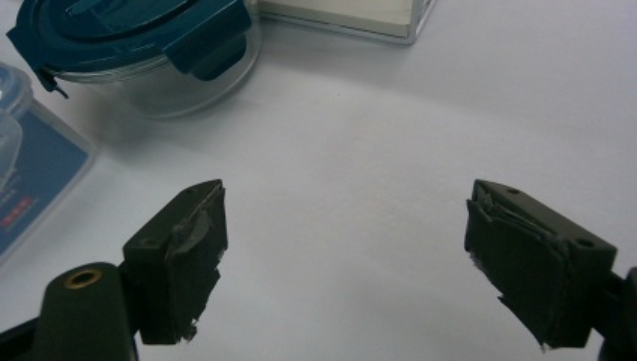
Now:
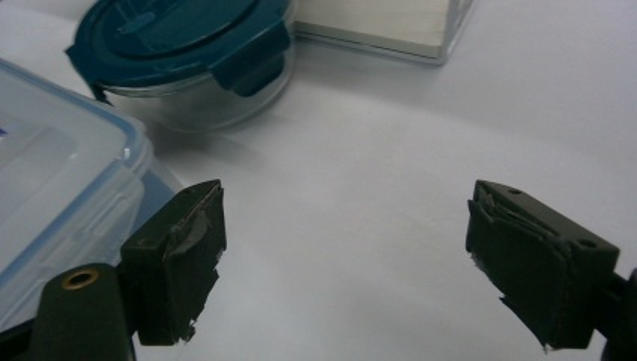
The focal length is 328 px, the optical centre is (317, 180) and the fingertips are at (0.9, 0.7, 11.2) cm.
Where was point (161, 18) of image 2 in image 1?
out of view
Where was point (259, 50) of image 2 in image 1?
[216, 30]
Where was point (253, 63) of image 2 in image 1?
[211, 44]
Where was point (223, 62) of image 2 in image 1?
[177, 43]
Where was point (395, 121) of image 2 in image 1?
[365, 102]
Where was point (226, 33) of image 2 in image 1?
[183, 12]
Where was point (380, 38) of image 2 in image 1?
[347, 17]
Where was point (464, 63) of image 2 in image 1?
[435, 43]
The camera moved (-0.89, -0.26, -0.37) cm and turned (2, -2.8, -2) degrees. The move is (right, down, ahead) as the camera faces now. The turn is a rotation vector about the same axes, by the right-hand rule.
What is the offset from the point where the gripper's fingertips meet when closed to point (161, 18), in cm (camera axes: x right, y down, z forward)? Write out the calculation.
In image 1: out of view, so can't triangulate
Estimated depth ≈ 20.0 cm
Right of the camera = (x - centre x) · depth / focal length = (161 - 317) · 20.0 / 328 = -9.5 cm
Down from the camera = (y - centre y) · depth / focal length = (18 - 180) · 20.0 / 328 = -9.9 cm
Offset = (right, down, depth) - fingertips = (-9.5, -9.9, 20.0) - (0.9, 0.7, 11.2) = (-10.4, -10.6, 8.8) cm
Between the fingers? no
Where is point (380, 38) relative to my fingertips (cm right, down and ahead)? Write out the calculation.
In image 1: (347, 17)
Lens distortion: small
With the camera's turn undone = (347, 17) rotated by (-2, 2.8, 2) degrees = (368, 32)
Disparity in x = 368 - 380 = -12 px
Pixels from centre = 368 - 317 = 51 px
Depth = (focal length · move right - pixels from centre · move ahead) / disparity = (328 · (-0.89) - 51 · (-0.37)) / (-12) = (-291.92 - (-18.87)) / (-12) = -273.05 / (-12) = 22.8 cm
Right of the camera = (x - centre x) · depth / focal length = (380 - 317) · 22.8 / 328 = 4.4 cm
Down from the camera = (y - centre y) · depth / focal length = (38 - 180) · 22.8 / 328 = -9.9 cm
Offset = (right, down, depth) - fingertips = (4.4, -9.9, 22.8) - (0.9, 0.7, 11.2) = (3.5, -10.6, 11.6) cm
Between the fingers? no
